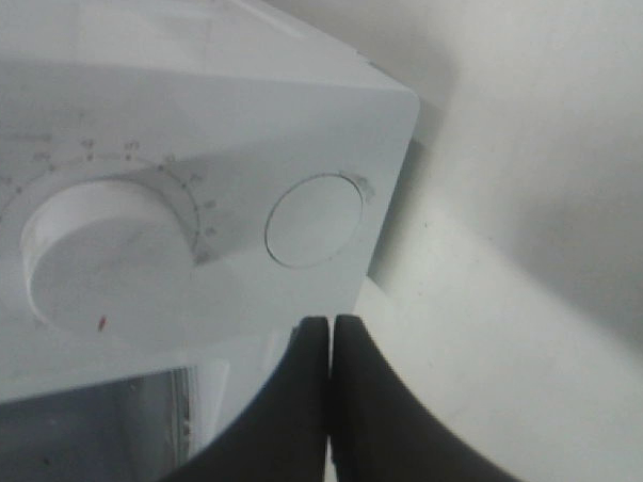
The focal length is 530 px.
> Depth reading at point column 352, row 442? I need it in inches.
Around 3.1in.
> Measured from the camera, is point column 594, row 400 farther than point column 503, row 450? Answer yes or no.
No.
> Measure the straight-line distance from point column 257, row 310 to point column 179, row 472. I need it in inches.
Around 4.6in.
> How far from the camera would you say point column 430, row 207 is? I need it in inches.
Around 7.4in.
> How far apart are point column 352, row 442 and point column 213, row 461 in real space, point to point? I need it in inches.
Around 0.8in.
